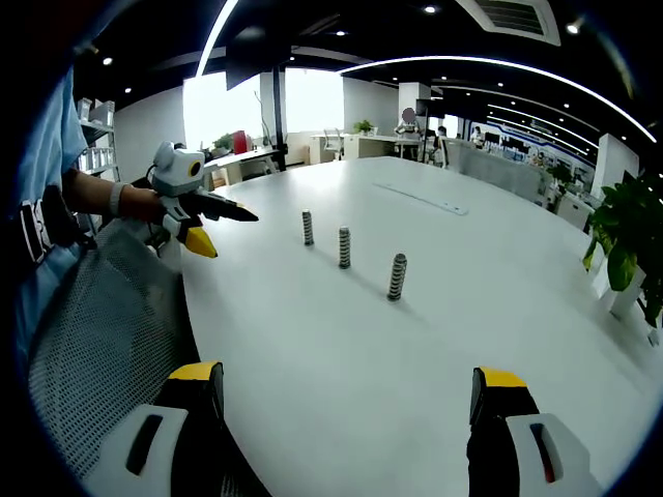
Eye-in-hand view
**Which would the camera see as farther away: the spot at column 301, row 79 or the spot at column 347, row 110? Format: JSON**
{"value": "spot at column 347, row 110"}

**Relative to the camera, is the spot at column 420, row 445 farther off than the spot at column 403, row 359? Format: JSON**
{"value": false}

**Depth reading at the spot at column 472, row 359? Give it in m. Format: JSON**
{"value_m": 0.178}

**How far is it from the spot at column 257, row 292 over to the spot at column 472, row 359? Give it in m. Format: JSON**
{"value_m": 0.262}

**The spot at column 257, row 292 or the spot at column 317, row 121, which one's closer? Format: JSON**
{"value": "spot at column 257, row 292"}

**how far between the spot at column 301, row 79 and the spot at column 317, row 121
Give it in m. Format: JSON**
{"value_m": 1.079}

